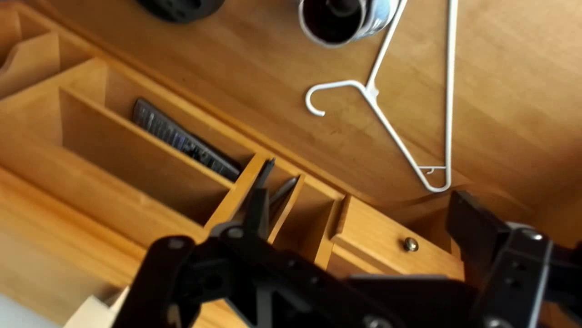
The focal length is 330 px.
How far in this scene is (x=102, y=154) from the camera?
0.496 metres

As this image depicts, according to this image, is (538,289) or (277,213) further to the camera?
(277,213)

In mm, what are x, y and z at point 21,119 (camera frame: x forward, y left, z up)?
(406, 330, 56)

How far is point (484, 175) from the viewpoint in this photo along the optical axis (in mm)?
590

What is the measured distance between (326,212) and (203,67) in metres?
0.365

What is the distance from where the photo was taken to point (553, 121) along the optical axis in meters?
0.504

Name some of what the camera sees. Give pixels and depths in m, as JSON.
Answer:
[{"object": "remote", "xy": [182, 136], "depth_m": 0.515}]

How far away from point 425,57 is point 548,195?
0.332 meters

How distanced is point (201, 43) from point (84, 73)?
0.208 metres

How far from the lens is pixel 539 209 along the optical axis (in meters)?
0.593

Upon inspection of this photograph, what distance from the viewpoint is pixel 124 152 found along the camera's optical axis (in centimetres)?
47.6

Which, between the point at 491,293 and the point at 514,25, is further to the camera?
the point at 514,25

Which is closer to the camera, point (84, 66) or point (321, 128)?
point (84, 66)

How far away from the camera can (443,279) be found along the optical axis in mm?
97

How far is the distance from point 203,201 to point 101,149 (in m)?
0.170

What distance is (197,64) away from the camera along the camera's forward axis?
2.097 feet

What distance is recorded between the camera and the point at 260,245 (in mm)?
108

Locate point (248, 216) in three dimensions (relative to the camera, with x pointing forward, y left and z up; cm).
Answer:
(12.9, 1.7, -2.0)
